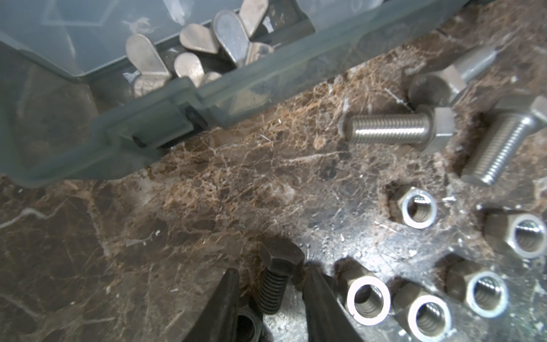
- What's the distance from my viewpoint to point column 446, row 258? Tell me briefly.
- About 4.6 inches from the camera.
- depth from camera for point column 168, row 240
Tell me briefly.
- 4.5 inches.
- What distance is point column 108, row 104 from the camera at? Answer in a sentence.
- I'd say 4.6 inches.
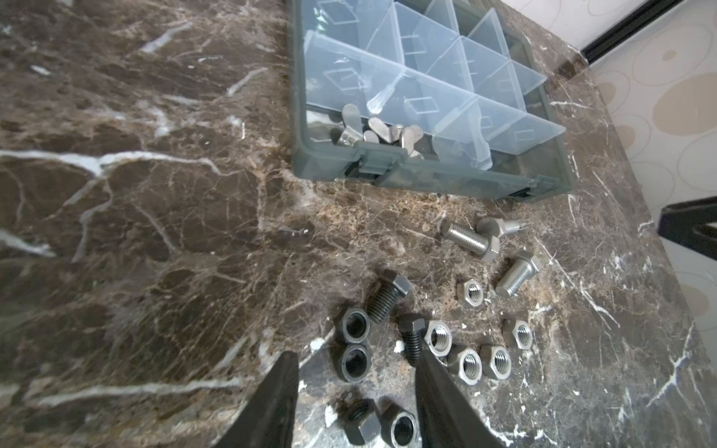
- What's the distance from my viewpoint to point column 539, row 400? Tell me briefly.
- About 9.1 inches from the camera.
- depth from camera for point column 505, row 417
Tell me briefly.
- 8.2 inches.
- What distance is point column 528, row 328 from the camera at? Answer in a sentence.
- I'd say 9.1 inches.
